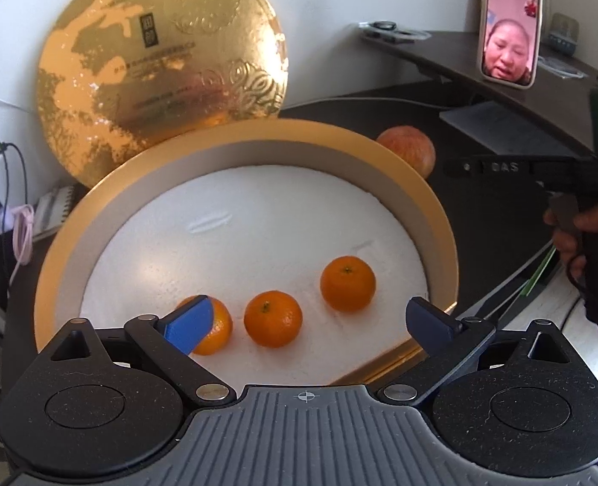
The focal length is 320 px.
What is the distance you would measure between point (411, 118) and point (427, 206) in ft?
1.07

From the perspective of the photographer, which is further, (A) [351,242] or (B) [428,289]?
(A) [351,242]

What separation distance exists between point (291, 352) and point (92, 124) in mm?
368

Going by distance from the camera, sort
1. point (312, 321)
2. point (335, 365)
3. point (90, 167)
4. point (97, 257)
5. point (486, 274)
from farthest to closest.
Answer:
point (90, 167) → point (97, 257) → point (486, 274) → point (312, 321) → point (335, 365)

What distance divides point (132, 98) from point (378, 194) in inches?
13.09

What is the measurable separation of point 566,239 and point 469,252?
0.12 meters

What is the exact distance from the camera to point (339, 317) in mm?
259

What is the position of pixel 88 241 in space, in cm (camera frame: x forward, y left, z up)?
(29.8, 23.3, -0.1)

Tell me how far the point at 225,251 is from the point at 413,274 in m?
0.18

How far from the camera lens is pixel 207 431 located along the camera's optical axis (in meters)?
0.05

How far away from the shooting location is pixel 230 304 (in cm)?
27.4

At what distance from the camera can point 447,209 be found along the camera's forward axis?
1.159 feet

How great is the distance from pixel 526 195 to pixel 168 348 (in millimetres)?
463

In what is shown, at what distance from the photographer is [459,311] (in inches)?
10.46

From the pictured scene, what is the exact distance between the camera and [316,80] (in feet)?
1.79

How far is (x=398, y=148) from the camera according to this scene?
0.34 m

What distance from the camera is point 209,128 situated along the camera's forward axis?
1.180 feet

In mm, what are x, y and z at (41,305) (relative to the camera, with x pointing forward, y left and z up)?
(204, 222, -57)

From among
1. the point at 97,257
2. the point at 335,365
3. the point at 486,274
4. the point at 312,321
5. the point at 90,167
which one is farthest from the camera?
the point at 90,167

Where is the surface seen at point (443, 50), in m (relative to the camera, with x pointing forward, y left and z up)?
(0.419, -0.238, 0.317)

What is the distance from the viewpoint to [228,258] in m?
0.31

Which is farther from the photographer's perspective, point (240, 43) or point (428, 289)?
point (240, 43)

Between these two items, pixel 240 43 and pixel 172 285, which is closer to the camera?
pixel 172 285
